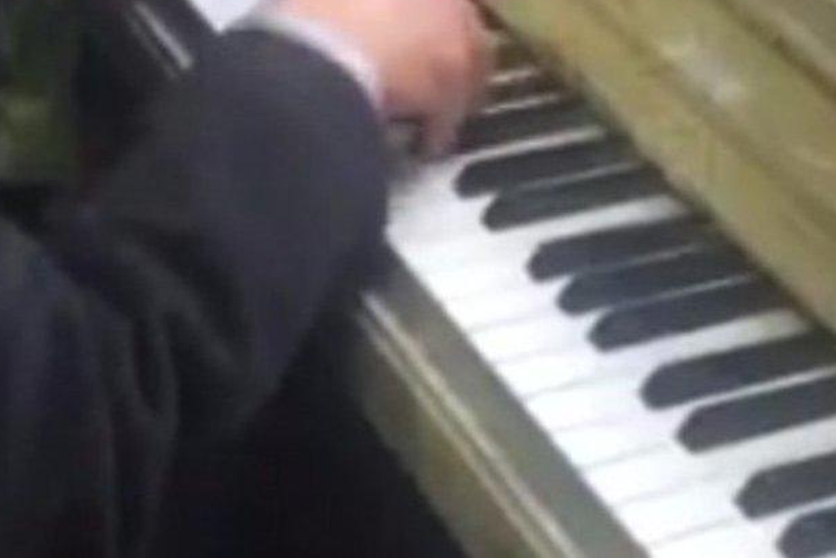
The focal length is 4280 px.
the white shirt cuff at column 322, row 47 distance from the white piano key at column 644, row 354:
0.8 feet
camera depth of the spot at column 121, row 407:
6.5 feet
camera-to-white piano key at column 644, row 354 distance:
6.5 feet
